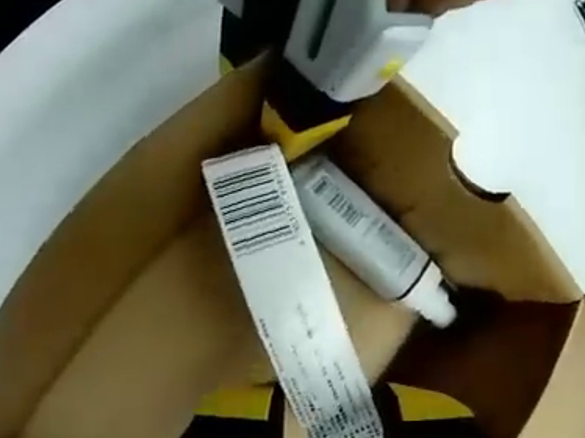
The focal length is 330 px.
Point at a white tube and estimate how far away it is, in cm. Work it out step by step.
Pixel: (349, 224)
Endpoints: (350, 268), (393, 222)
Size in the image = sqrt((393 - 350)**2 + (268 - 222)**2) = 63 px
Real size ~ 3.0 cm
Depth = focal length * real size / size in the image = 330 * 3.0 / 63 = 15.7 cm
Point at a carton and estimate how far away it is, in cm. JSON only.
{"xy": [124, 323], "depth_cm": 14.2}
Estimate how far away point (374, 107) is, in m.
0.113
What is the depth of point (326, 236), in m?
0.154
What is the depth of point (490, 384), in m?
0.120
